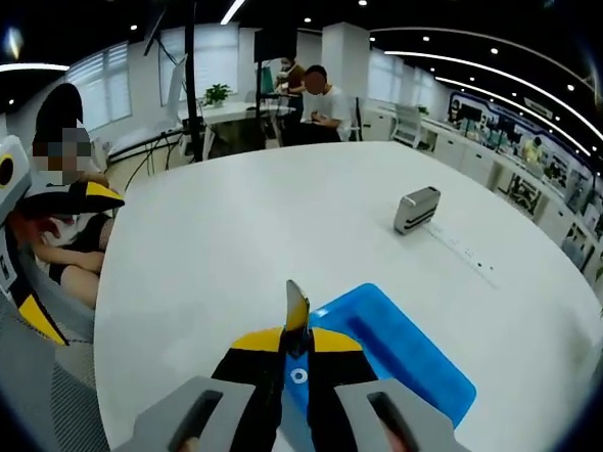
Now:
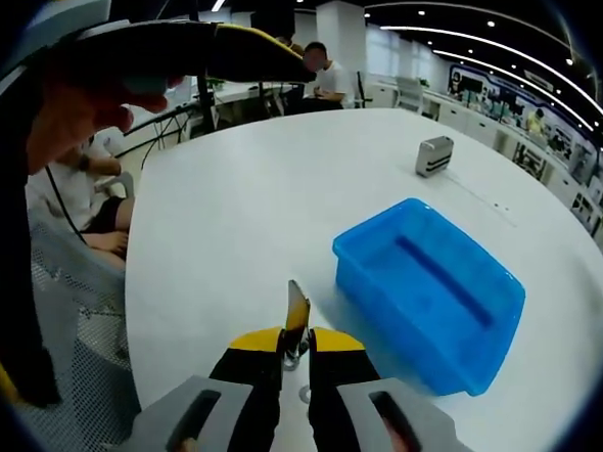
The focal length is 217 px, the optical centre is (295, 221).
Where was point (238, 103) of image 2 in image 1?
[235, 122]
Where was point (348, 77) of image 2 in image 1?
[346, 102]
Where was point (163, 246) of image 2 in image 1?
[131, 293]
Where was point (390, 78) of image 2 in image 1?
[390, 104]
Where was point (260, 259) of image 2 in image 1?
[212, 324]
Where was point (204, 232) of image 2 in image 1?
[168, 286]
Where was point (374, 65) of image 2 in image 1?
[375, 90]
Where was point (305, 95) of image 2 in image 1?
[302, 119]
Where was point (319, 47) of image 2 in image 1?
[320, 71]
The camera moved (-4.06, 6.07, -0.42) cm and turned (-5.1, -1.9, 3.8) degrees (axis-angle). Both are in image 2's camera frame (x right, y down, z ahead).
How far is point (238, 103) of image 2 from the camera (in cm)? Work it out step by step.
Same point in image 1: (235, 122)
Lens distortion: too large to triangulate
Depth ~ 222.9 cm
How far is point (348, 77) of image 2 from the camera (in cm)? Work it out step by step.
Same point in image 1: (346, 102)
Lens distortion: too large to triangulate
Depth ~ 171.0 cm
